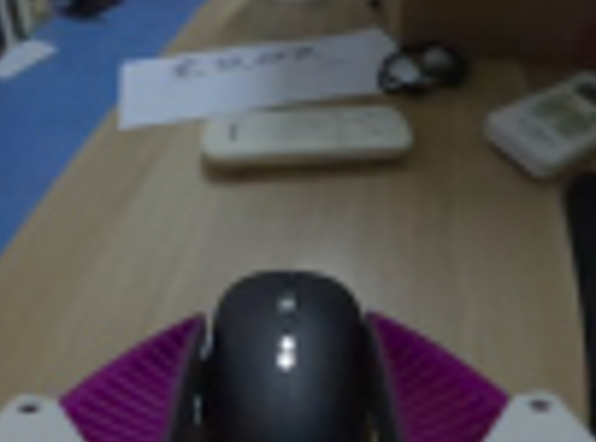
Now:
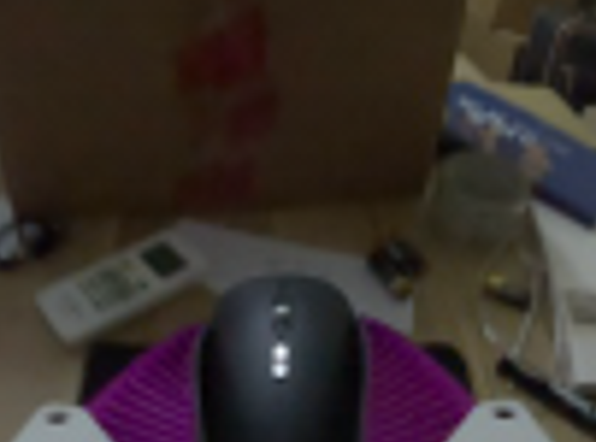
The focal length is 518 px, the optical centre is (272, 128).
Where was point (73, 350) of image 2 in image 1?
[546, 181]
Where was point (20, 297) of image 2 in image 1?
[452, 122]
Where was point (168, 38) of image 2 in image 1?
out of view
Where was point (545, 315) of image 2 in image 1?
out of view
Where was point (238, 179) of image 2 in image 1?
out of view
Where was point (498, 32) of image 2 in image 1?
out of view
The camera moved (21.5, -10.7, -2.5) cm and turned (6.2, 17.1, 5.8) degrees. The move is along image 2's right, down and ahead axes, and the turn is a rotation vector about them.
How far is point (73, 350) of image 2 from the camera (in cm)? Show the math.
Same point in image 1: (546, 181)
Lens distortion: too large to triangulate
Depth by eye ≈ 32.5 cm
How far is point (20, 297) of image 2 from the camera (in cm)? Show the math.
Same point in image 1: (452, 122)
Lens distortion: too large to triangulate
Depth by eye ≈ 36.1 cm
